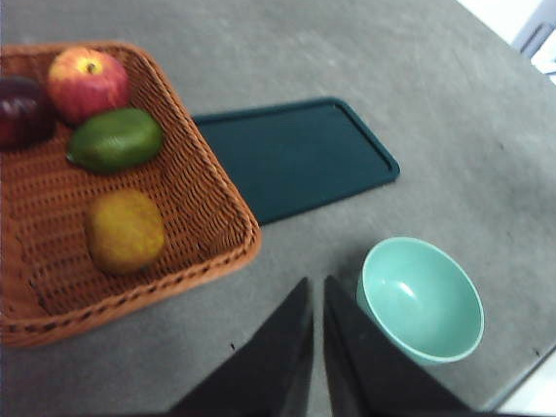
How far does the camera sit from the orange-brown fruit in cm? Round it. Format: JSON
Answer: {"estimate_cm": 34}
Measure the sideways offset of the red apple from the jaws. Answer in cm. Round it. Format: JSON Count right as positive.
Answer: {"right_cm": -21}
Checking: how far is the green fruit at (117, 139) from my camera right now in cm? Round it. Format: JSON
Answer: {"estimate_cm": 39}
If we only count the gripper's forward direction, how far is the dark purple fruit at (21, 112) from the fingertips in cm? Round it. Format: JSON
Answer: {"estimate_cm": 27}
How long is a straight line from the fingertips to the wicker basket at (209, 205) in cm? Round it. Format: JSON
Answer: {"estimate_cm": 29}
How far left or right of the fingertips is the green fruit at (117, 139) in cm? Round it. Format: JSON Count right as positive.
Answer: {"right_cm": -18}
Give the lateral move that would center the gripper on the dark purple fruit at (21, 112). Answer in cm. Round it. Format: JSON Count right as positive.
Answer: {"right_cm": -25}
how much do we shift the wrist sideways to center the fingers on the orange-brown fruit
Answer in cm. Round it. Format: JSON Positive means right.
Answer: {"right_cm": -15}
